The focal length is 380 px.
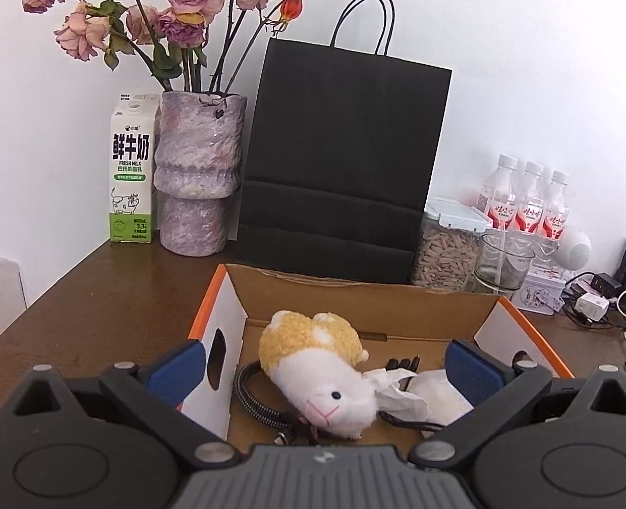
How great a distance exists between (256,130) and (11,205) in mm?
626

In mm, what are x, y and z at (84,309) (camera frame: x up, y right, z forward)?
(-65, -268, 381)

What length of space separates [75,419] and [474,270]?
0.55 m

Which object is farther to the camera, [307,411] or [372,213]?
[372,213]

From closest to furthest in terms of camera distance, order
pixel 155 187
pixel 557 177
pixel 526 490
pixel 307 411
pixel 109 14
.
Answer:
pixel 526 490 → pixel 307 411 → pixel 109 14 → pixel 155 187 → pixel 557 177

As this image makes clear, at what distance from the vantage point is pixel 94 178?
2.029 feet

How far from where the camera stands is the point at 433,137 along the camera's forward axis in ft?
1.54

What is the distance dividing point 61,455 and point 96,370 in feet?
1.01

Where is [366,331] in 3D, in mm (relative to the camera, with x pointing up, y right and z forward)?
(-89, 62, 427)

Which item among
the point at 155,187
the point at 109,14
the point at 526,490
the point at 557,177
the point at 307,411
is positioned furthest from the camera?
the point at 557,177

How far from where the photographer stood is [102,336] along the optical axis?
0.35m

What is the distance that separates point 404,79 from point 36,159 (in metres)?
0.71

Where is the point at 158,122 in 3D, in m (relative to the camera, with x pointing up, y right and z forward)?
(0.196, -0.232, 0.507)

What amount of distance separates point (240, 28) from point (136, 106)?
204mm

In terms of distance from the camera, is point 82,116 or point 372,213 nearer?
point 372,213

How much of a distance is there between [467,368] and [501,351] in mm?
318

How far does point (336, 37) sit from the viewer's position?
0.52 meters

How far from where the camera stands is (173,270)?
19.81 inches

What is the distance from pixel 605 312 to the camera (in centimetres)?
54.9

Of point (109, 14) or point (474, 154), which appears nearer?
point (109, 14)

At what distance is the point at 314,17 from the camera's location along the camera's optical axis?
1.682ft

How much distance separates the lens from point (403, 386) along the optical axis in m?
0.31

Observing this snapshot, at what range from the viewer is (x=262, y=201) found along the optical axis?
51.9 centimetres
